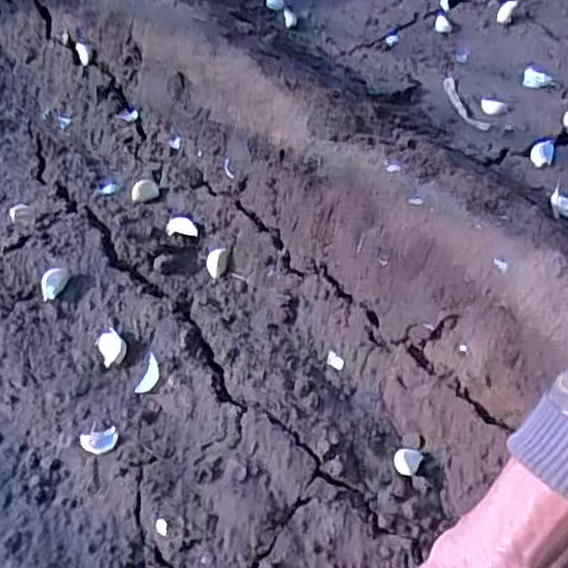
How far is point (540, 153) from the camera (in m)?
0.791
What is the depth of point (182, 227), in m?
0.743
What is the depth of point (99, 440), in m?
0.578
